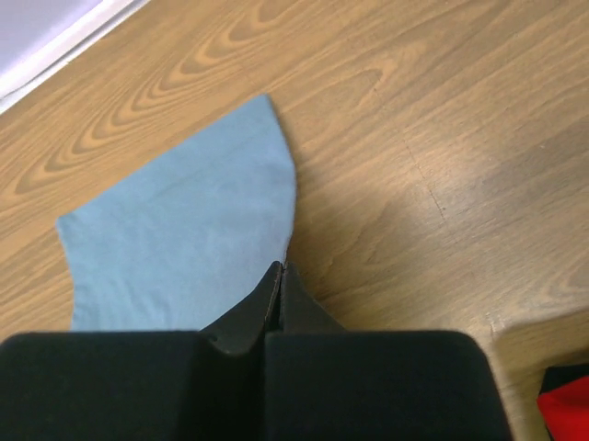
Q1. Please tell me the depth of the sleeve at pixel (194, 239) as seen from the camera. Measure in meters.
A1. 0.252 m

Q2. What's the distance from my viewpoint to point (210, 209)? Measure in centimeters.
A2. 24.8 cm

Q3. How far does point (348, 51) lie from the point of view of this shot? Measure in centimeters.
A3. 22.6 cm

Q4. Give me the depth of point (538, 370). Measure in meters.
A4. 0.202 m

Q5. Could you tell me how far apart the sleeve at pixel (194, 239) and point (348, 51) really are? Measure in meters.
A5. 0.160 m

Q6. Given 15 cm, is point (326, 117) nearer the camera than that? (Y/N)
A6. N

